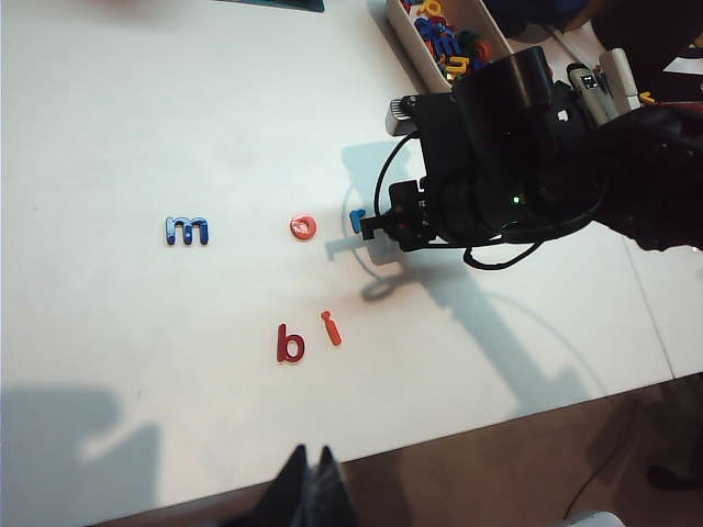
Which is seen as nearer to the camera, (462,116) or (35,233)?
(462,116)

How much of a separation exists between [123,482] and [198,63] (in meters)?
0.382

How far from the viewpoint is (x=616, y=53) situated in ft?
2.156

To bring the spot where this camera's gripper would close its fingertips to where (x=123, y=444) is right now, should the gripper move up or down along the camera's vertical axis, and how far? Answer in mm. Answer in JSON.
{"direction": "down", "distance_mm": 93}

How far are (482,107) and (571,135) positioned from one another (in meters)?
0.057

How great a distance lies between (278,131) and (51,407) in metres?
0.312

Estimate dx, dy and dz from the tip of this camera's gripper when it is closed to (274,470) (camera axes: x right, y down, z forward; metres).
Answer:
(-0.059, 0.125, 0.301)

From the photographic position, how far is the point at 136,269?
41.0cm

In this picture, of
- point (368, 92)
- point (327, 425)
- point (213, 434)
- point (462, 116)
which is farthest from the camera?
point (368, 92)

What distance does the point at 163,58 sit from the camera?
48.4 cm

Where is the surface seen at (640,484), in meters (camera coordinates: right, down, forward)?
(0.815, 0.641, 1.456)

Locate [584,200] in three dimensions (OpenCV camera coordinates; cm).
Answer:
(12.5, -3.6, 28.0)

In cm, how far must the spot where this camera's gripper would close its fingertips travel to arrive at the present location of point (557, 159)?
25.6

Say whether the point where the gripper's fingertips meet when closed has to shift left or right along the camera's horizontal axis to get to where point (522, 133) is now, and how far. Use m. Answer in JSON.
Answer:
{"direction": "right", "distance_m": 0.109}

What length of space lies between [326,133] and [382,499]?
95.5 centimetres

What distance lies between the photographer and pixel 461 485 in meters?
1.262

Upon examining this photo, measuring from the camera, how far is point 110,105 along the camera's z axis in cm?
44.9

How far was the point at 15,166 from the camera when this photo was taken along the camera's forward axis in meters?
0.402

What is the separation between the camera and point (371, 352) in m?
0.460

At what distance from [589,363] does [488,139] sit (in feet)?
1.122

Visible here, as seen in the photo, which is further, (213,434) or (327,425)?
(327,425)

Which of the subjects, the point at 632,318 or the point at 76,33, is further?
the point at 632,318

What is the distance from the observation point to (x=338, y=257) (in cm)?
48.1

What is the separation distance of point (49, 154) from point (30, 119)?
3.7cm

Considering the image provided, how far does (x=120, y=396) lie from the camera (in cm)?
37.4

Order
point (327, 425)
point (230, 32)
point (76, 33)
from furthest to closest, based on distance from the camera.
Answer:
point (230, 32) → point (76, 33) → point (327, 425)

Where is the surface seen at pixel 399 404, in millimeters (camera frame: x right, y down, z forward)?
(35, 127, 452)
